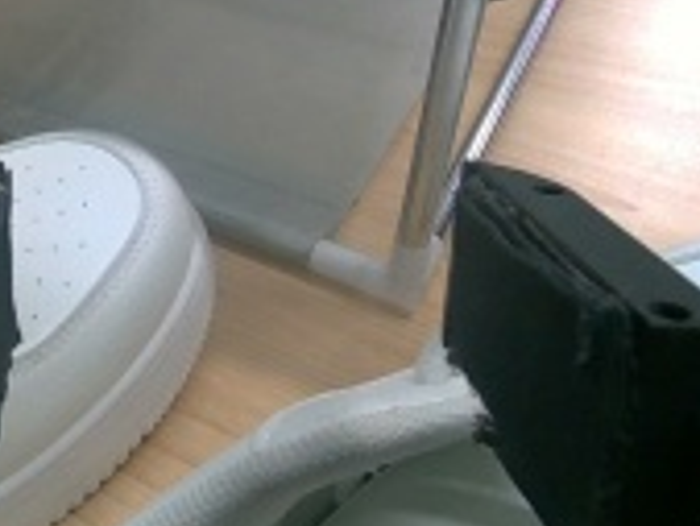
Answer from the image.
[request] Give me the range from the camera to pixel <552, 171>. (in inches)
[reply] 13.6 inches
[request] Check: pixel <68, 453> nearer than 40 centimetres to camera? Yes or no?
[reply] Yes
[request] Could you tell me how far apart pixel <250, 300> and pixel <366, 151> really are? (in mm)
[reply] 83 millimetres
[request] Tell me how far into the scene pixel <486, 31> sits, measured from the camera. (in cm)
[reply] 40.7 centimetres
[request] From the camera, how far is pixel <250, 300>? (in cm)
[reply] 28.6 centimetres
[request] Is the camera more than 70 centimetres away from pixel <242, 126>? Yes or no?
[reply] No
